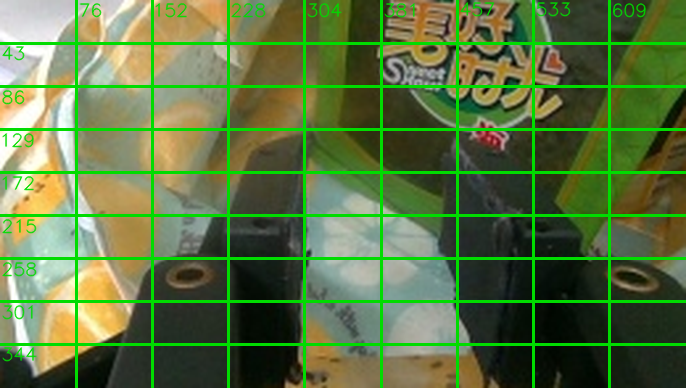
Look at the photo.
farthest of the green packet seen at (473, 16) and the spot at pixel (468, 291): the green packet seen at (473, 16)
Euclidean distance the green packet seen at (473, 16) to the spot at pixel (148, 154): 9.5 centimetres
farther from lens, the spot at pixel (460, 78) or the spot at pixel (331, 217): the spot at pixel (331, 217)
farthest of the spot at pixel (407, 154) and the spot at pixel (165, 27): the spot at pixel (407, 154)
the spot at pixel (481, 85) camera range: 16.1 centimetres
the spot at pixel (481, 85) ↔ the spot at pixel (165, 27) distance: 8.9 centimetres
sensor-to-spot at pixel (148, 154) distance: 15.4 centimetres
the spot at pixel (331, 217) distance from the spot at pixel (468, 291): 12.5 centimetres
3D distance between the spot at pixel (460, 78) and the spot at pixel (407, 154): 3.7 centimetres
